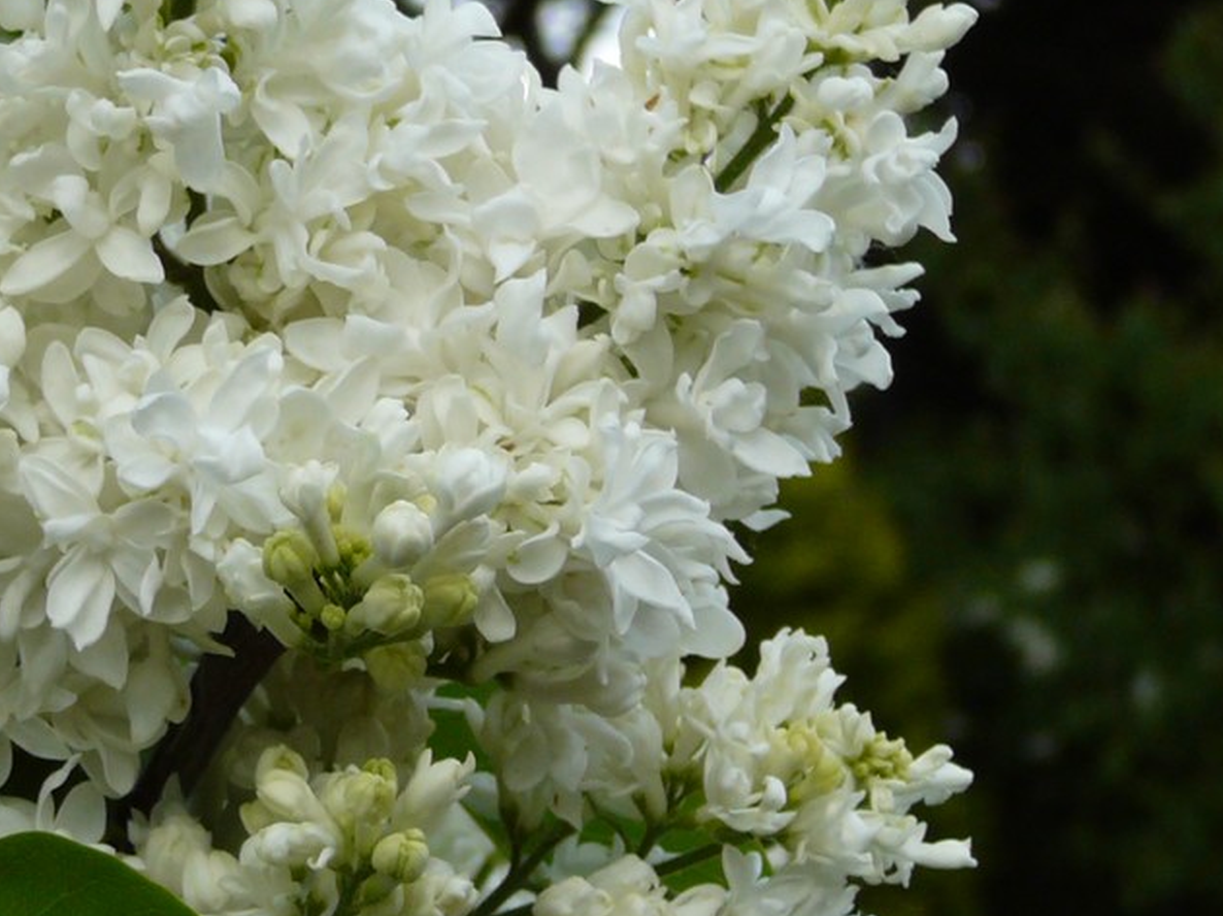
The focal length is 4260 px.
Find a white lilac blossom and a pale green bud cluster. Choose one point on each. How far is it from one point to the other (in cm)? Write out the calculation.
White lilac blossom: pixel (218, 439), depth ≈ 42.2 cm
Pale green bud cluster: pixel (367, 592), depth ≈ 42.1 cm
Difference in the image plane ≈ 2.1 cm
Depth difference = 42.2 - 42.1 = 0.1 cm
Distance = √(difference in the image plane² + depth difference²) = √(2.1² + 0.1²) = 2.1 cm
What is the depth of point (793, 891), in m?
0.46
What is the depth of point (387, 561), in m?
0.42
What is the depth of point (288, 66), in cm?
45.2
